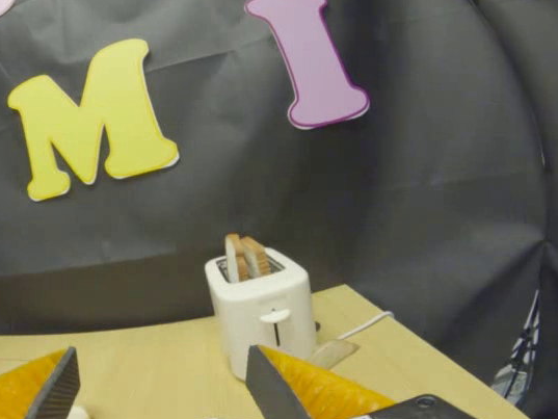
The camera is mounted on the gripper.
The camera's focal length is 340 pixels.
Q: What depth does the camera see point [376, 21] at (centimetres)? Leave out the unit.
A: 58.3
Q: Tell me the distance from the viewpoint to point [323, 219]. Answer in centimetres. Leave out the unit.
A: 64.4
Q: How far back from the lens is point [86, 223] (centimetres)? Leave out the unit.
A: 58.2
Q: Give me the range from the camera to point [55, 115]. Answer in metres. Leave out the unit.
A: 0.561
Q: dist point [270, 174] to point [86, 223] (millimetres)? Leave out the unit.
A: 366
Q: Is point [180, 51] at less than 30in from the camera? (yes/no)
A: yes
